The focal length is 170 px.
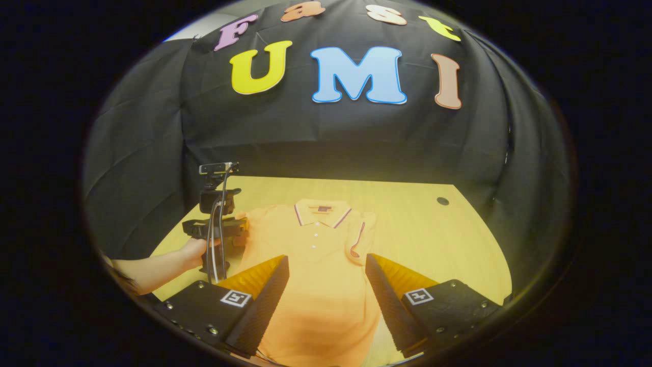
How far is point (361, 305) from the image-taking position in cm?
22.6

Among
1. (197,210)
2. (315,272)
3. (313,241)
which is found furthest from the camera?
(197,210)

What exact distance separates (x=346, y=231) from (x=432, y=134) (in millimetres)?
543

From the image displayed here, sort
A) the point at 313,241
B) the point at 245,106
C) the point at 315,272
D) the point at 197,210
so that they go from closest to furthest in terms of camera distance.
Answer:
1. the point at 315,272
2. the point at 313,241
3. the point at 197,210
4. the point at 245,106

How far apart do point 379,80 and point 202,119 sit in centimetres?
87.5

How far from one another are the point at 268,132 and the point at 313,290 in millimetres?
651

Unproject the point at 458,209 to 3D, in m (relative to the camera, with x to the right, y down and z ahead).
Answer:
(0.484, 0.091, 0.447)

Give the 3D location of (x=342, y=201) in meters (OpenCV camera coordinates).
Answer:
(0.054, 0.051, 0.544)

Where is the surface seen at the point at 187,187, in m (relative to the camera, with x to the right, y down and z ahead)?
(-0.811, -0.003, 0.683)

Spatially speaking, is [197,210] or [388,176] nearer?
[197,210]

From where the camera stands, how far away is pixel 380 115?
0.53 metres

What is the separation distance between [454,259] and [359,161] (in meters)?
0.53

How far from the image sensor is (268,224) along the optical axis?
43.8cm

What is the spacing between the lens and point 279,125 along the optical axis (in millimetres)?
604

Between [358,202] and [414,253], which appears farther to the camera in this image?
[358,202]

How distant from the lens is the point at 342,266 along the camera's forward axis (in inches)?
12.41

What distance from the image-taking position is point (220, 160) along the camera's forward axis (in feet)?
2.36

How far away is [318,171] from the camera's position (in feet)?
2.25

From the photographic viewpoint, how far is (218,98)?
0.54 m

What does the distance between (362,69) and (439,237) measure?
69.2 centimetres

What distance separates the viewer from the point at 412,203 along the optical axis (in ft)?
1.67

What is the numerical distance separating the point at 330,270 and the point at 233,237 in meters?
0.28

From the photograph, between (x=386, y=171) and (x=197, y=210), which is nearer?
(x=197, y=210)
